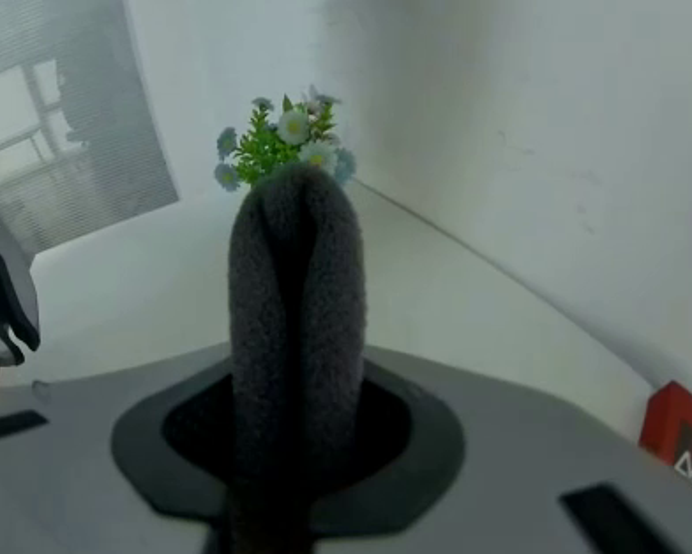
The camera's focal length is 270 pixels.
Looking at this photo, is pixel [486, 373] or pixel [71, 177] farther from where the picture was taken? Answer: pixel [71, 177]
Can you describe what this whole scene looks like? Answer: A folded dark grey cloth stands upright in the middle of the view, in front of a dark opening in a grey piece of equipment. Behind it are a pale surface, plain white walls and a small bunch of white and pale blue flowers with green leaves. Part of a red object shows on the right, and there is a grey panel with a bright window-like shape at the upper left.
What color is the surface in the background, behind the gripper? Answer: Pale, off-white
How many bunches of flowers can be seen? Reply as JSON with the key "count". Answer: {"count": 1}
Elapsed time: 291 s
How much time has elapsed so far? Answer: The elapsed time is 291 seconds.
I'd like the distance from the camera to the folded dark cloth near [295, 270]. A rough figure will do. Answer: roughly 75 millimetres
